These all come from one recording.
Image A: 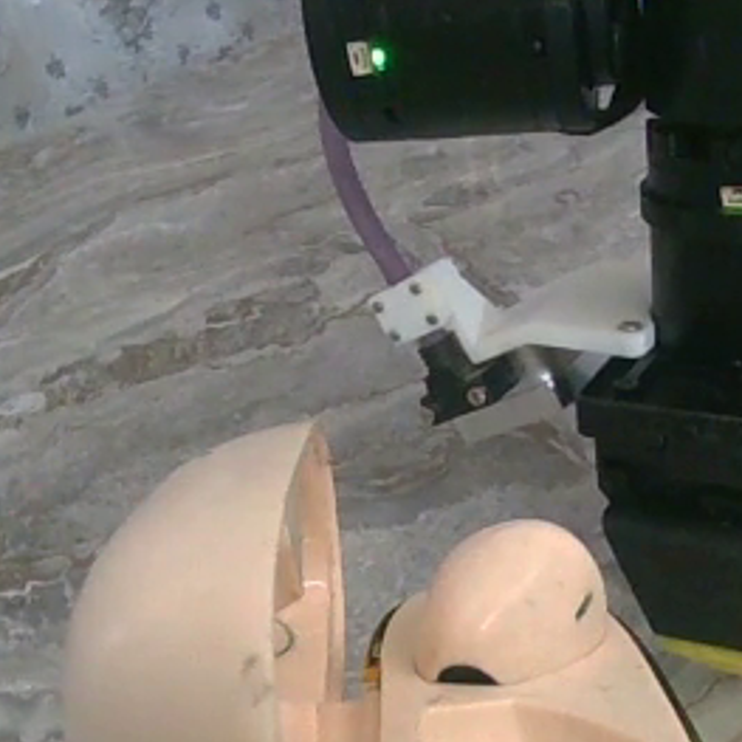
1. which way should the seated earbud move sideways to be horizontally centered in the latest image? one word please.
left
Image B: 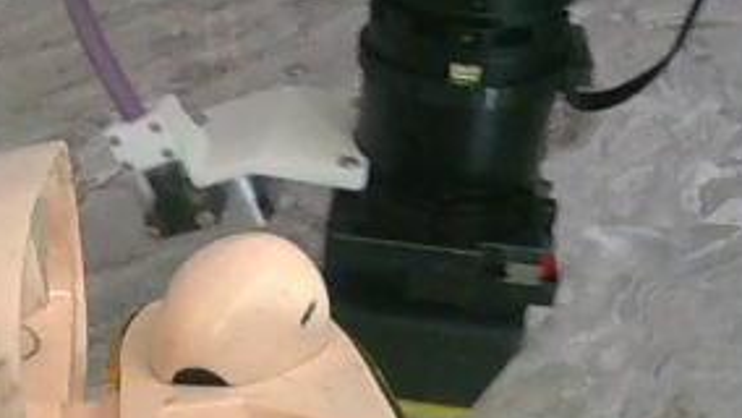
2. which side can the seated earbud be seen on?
left
